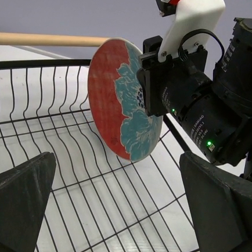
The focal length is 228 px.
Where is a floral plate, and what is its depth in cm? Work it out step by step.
Position in the image: (119, 100)
Opposite edges: (103, 44), (141, 159)
Apparent size = √((141 - 103)² + (159 - 44)²) = 121 px
Physical size ≈ 20.7 cm
Depth = focal length · physical size / apparent size = 228 · 20.7 / 121 = 39.0 cm
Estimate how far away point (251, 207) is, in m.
0.067
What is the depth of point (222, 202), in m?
0.088
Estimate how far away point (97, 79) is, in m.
0.431
